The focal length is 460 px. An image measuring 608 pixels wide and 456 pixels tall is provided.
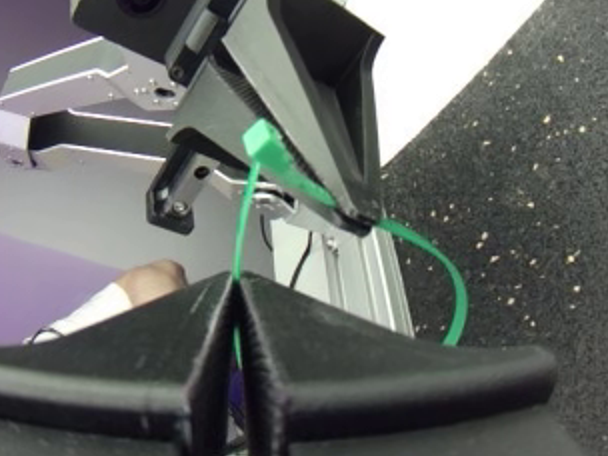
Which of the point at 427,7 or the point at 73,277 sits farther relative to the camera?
the point at 73,277

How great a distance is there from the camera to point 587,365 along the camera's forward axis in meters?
0.250

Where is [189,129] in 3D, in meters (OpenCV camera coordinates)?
(-0.038, -0.032, 0.144)

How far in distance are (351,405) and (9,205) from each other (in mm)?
1501

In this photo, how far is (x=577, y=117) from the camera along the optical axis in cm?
29.5

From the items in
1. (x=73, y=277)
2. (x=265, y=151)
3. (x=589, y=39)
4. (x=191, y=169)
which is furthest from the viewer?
(x=73, y=277)

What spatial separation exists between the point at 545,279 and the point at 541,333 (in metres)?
0.039

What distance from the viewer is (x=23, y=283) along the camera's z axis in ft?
4.577

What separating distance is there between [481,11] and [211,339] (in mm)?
462

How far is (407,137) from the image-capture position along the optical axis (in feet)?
1.549

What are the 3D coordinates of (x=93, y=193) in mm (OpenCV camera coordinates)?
(-706, -105, 1411)

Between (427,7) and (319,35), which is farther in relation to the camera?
(427,7)

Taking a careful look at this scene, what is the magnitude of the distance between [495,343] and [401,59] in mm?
351

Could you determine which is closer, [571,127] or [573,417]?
[573,417]

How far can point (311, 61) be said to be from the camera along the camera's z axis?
0.472 ft

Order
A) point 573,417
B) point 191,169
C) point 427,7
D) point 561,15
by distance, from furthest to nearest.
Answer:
point 427,7, point 561,15, point 573,417, point 191,169

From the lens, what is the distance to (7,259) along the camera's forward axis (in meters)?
1.280

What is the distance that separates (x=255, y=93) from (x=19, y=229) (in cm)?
139.3

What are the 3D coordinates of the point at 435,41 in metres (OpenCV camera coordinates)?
(0.153, -0.203, 0.466)

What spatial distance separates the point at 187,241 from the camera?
156.7cm

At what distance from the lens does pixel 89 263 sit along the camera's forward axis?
1.332 meters

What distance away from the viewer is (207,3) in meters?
0.145

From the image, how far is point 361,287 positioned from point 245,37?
13.40 inches
